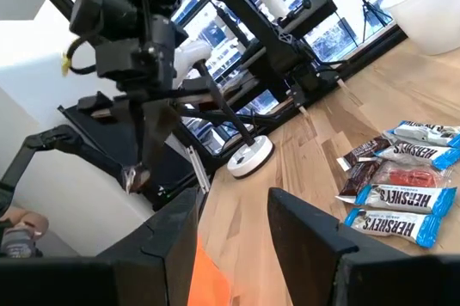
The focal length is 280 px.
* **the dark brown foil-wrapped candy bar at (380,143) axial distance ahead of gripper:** 265 mm
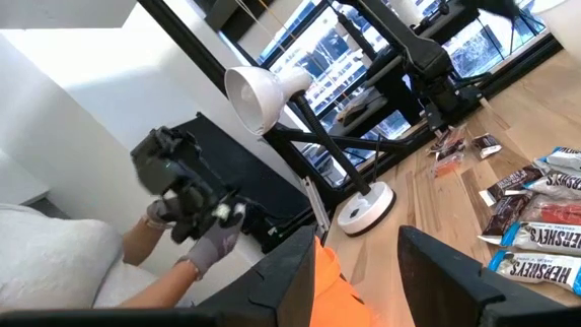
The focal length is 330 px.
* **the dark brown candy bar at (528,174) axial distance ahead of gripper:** 272 mm
